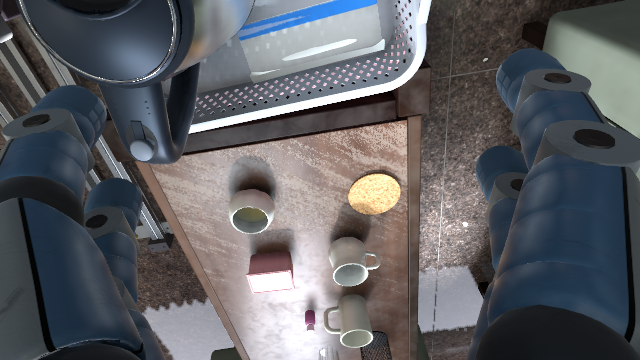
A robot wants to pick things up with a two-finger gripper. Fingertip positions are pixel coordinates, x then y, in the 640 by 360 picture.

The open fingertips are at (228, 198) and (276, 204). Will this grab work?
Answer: Yes

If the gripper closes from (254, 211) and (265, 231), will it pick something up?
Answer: Yes

